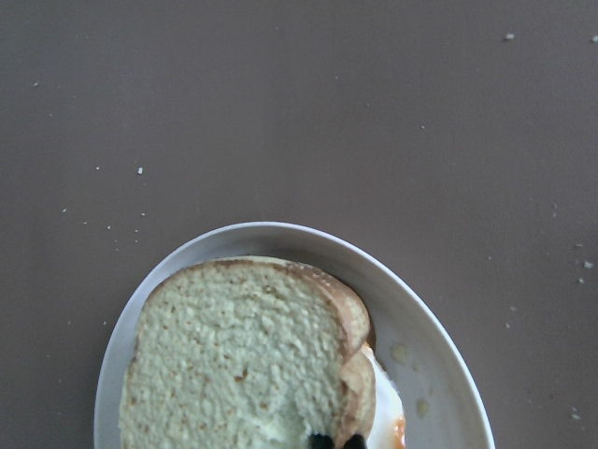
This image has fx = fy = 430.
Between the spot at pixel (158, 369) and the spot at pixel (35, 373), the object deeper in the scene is the spot at pixel (35, 373).
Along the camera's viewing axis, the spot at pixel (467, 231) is eight inches out.
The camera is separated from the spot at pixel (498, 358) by seven inches.
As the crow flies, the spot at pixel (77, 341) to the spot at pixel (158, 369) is six inches.
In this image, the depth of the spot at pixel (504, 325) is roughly seven inches.
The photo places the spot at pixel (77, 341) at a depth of twelve inches.
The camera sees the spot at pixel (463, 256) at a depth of eight inches.
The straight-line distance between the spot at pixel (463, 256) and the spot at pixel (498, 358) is two inches.
